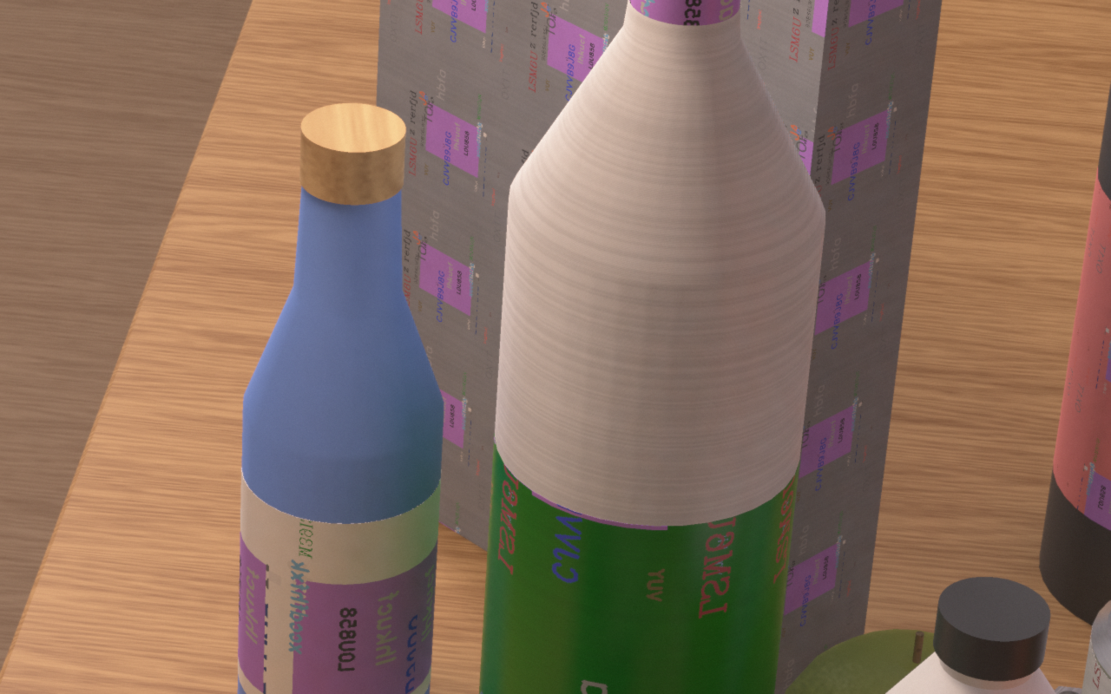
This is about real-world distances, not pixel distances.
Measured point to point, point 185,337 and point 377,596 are 1 ft apart.
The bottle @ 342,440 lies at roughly 4 ft from the camera.
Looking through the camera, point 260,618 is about 4 ft away.
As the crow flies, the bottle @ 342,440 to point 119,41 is 7 ft.
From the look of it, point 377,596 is 4 ft from the camera.
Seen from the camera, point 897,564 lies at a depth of 4 ft.
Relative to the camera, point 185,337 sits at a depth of 5 ft.
